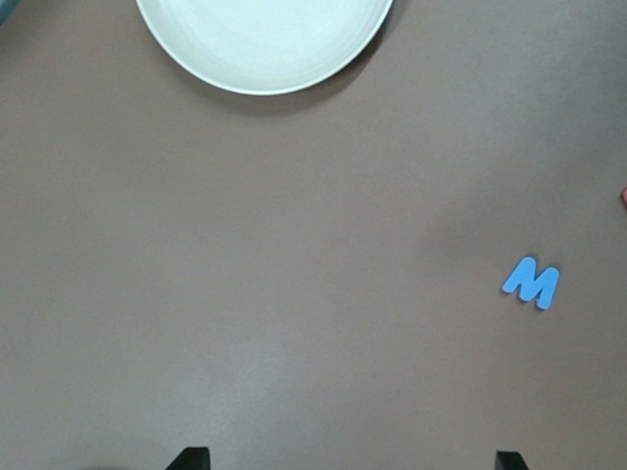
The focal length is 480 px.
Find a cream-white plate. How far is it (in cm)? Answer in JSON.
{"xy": [251, 41], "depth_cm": 36.6}
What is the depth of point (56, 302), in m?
0.405
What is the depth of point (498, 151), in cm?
36.5
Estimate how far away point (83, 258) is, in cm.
39.9
